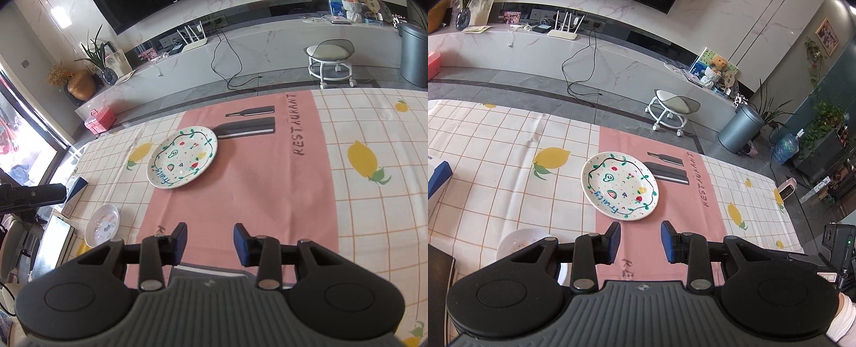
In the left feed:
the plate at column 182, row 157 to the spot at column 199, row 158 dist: 0.034 m.
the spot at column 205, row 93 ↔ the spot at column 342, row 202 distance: 1.243 m.
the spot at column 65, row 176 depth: 1.668 m.
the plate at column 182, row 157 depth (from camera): 0.350 m.
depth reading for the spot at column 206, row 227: 0.261 m.
